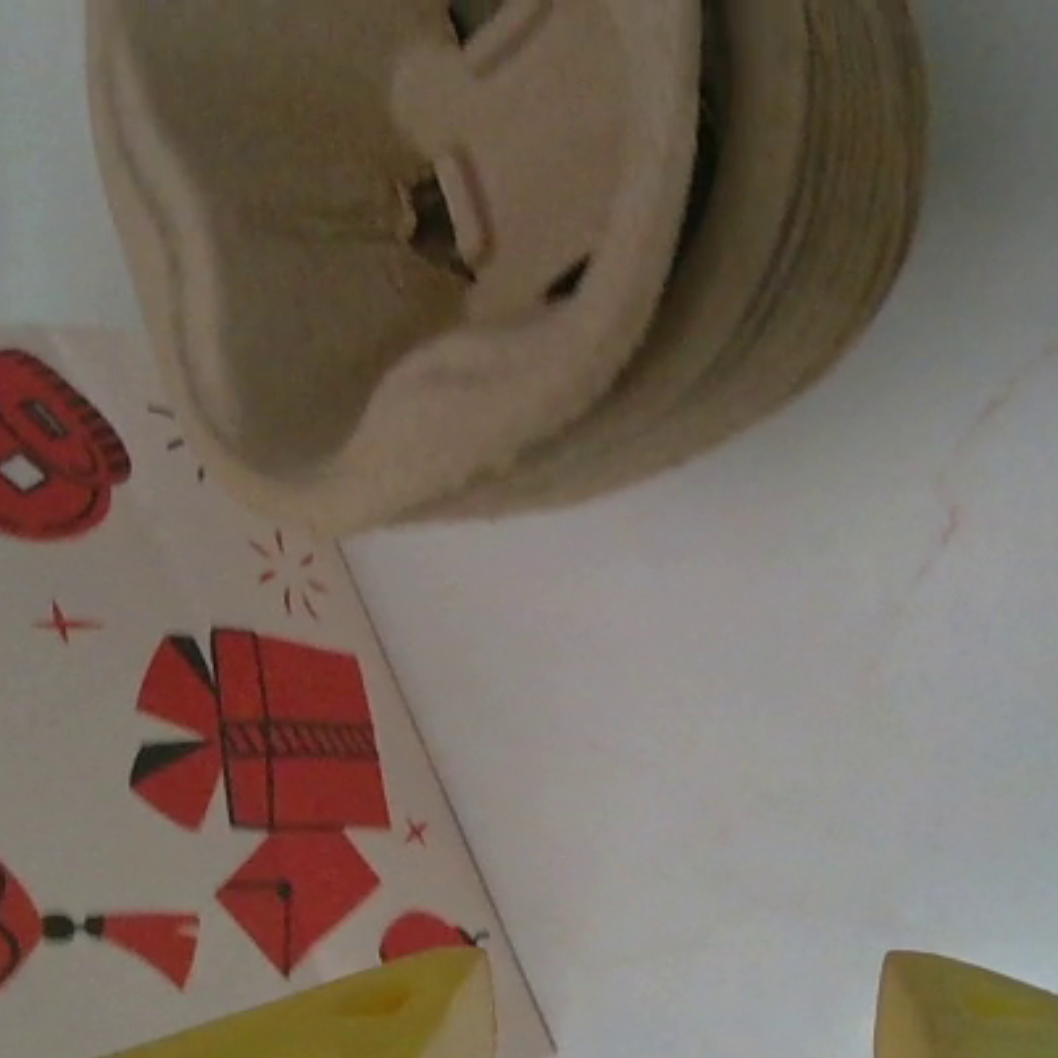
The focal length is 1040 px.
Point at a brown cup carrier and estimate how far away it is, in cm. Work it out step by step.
Pixel: (475, 256)
Edges: (132, 267), (901, 267)
Size in the image = 901 − 132 = 769 px
Physical size ≈ 11.3 cm
Distance = focal length × physical size ÷ size in the image = 1040 × 11.3 ÷ 769 = 15.3 cm
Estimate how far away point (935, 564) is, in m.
0.185
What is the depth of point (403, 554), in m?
0.262
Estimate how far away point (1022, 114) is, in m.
0.163
